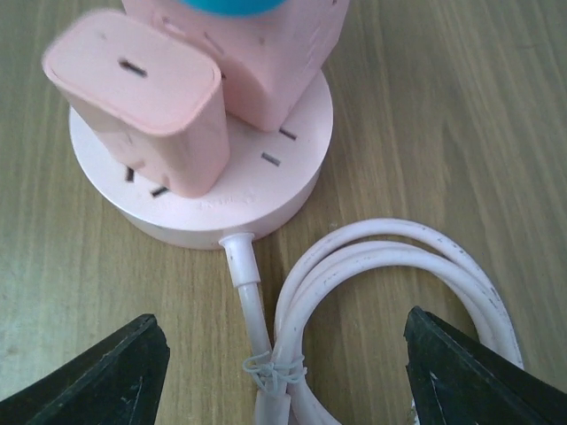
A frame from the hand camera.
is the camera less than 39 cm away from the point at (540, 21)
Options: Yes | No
Yes

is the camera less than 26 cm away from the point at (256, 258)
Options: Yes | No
Yes

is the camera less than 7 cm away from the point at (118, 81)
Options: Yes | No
No

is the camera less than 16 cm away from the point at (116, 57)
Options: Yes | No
Yes

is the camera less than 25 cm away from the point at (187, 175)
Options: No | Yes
Yes

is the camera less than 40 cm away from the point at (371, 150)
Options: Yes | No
Yes

